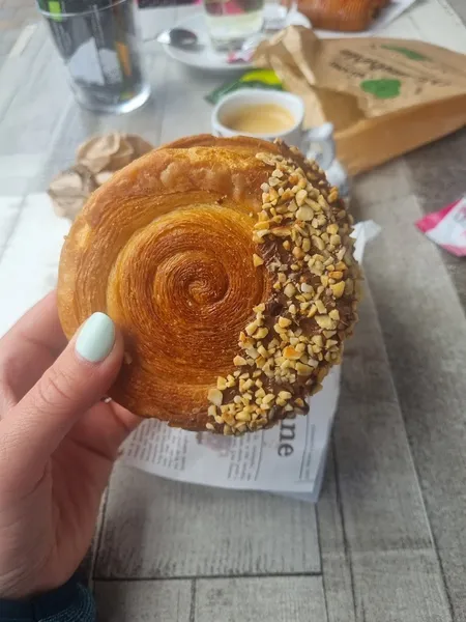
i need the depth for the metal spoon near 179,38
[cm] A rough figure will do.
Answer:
78 centimeters
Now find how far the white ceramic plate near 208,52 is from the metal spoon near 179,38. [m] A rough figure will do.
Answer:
0.03 meters
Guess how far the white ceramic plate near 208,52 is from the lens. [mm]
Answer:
771 millimeters
